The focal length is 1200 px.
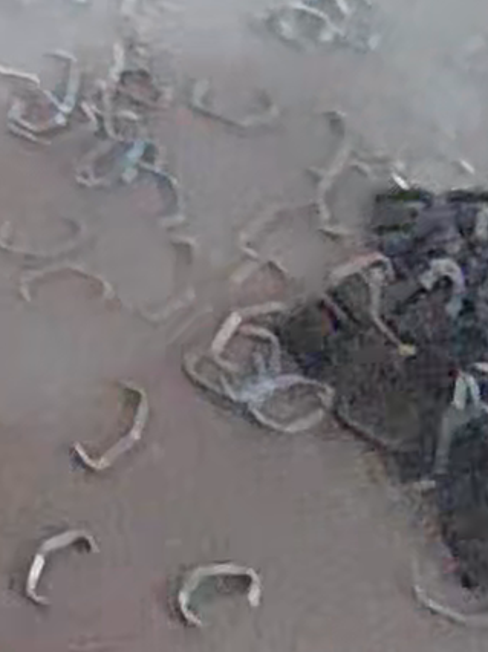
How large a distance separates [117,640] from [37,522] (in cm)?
5.5

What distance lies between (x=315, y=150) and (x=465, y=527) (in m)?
0.170

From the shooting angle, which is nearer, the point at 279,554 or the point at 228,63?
the point at 279,554

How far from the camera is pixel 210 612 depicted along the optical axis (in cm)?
46.3

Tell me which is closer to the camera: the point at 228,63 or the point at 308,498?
the point at 308,498

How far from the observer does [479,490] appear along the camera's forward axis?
1.552ft

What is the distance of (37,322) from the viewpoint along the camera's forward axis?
49.7 cm

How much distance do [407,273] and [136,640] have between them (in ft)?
0.598

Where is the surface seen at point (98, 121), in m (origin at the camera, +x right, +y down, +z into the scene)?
(-0.063, -0.089, 0.522)

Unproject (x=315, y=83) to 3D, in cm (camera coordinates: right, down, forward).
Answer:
(3.2, -10.7, 53.0)

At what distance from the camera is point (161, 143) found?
0.520m

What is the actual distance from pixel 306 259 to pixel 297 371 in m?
0.049

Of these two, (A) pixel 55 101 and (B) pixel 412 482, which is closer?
(B) pixel 412 482

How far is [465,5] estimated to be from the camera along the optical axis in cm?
55.4

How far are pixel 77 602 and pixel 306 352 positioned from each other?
134 millimetres

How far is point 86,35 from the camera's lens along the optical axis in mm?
531

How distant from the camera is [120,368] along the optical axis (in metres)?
0.491

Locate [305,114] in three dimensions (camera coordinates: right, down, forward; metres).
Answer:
(0.027, -0.092, 0.524)

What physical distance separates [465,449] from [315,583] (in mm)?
79

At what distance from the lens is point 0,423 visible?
1.581 feet

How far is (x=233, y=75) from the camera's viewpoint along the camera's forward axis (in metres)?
0.530
